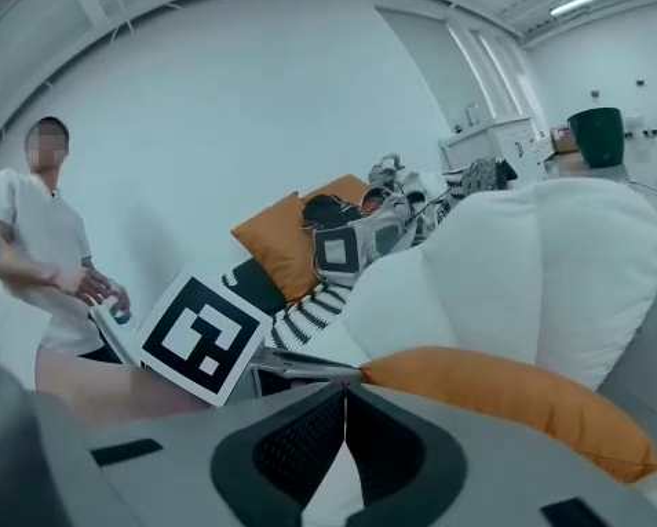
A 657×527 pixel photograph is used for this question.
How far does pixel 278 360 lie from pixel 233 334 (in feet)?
0.208

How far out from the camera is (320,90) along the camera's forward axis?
116.6cm

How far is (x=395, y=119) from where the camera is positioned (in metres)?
1.328

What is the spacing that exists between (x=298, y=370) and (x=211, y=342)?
6.8cm

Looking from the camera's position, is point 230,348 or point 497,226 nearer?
point 230,348

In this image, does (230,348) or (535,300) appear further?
(535,300)

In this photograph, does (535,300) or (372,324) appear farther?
(372,324)

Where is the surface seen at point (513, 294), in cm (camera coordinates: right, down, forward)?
(30.7, 4.7, 27.0)

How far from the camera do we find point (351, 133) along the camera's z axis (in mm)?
1238

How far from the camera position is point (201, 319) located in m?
0.112

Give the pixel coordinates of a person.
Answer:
(39,249)

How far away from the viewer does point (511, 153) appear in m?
1.091

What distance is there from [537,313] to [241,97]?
158.9 centimetres

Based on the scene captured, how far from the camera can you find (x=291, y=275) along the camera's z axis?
90.8cm

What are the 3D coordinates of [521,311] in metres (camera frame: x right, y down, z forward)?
(0.320, 0.075, 0.259)

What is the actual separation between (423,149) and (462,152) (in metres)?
0.302

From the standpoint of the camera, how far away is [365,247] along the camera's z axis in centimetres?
60.3

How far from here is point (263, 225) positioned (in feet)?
3.207
